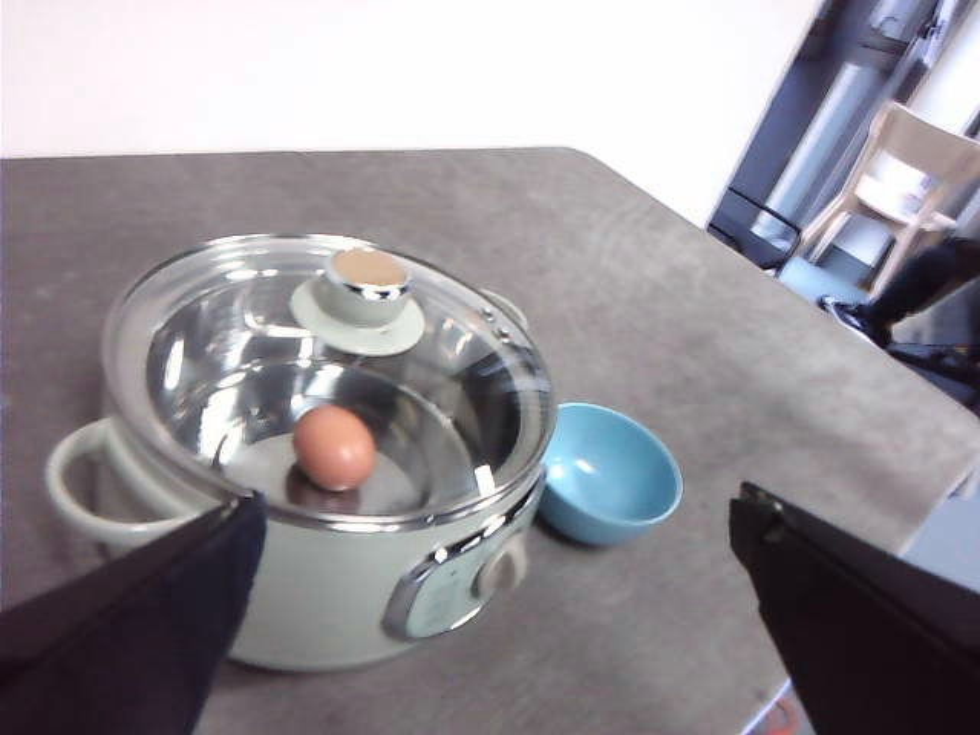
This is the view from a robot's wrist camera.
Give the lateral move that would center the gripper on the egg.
Left 9.8 centimetres

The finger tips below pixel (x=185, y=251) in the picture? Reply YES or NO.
YES

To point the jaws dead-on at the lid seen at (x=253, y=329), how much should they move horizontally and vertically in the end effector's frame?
Left 15.2 centimetres and down 5.6 centimetres

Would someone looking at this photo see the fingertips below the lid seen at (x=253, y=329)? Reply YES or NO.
YES

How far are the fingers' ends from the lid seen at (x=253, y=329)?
33.6 centimetres

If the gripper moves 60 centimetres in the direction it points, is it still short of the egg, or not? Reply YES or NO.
NO

